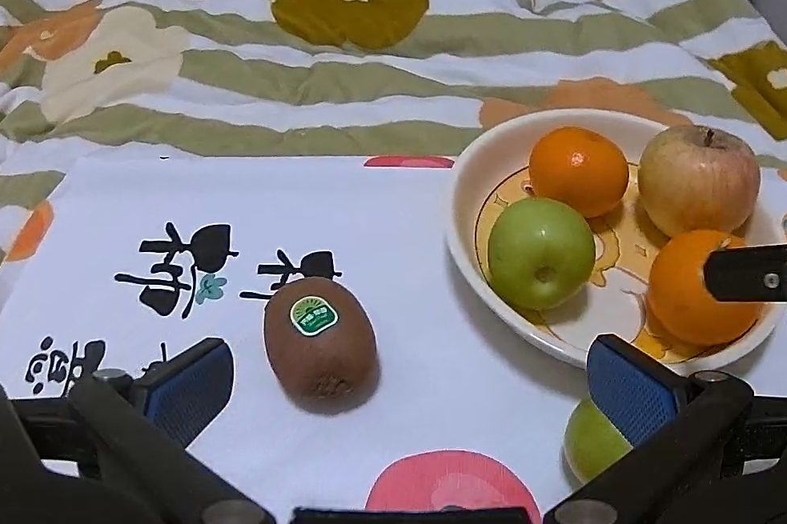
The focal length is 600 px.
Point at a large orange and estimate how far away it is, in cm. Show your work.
Pixel: (576, 168)
Endpoints: (532, 149), (626, 190)
Apparent size = sqrt((626 - 532)^2 + (190 - 149)^2) = 103 px
Physical size: about 5.9 cm
Distance = focal length * physical size / apparent size = 600 * 5.9 / 103 = 34.4 cm
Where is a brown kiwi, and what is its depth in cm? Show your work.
Pixel: (318, 334)
Endpoints: (267, 351), (371, 325)
Apparent size = sqrt((371 - 267)^2 + (351 - 325)^2) = 107 px
Physical size: about 4.8 cm
Distance = focal length * physical size / apparent size = 600 * 4.8 / 107 = 26.9 cm
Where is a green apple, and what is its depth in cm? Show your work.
Pixel: (540, 240)
Endpoints: (541, 198), (541, 310)
Apparent size = 310 - 198 = 112 px
Physical size: about 5.3 cm
Distance = focal length * physical size / apparent size = 600 * 5.3 / 112 = 28.4 cm
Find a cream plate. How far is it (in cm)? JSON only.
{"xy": [491, 175], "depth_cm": 35.8}
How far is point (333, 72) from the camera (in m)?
0.812
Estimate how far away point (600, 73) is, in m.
0.788
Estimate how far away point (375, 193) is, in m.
0.373
